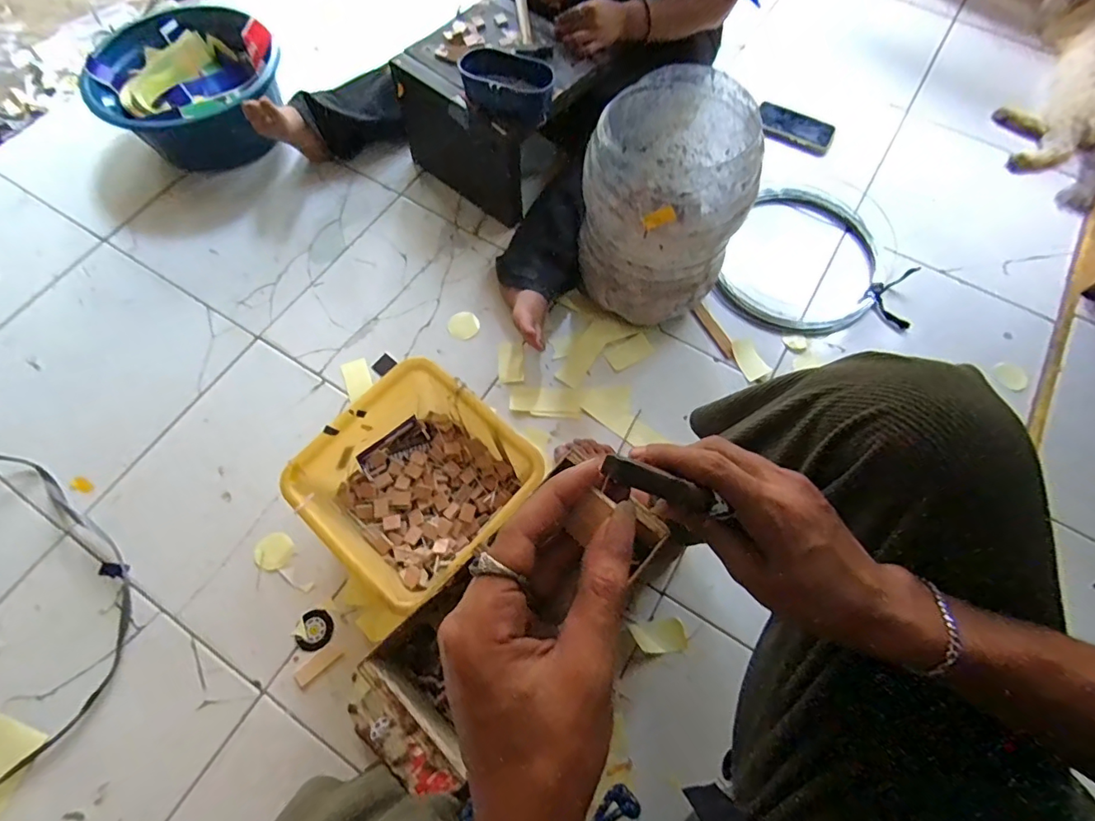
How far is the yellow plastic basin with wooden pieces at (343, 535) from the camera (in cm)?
74.0
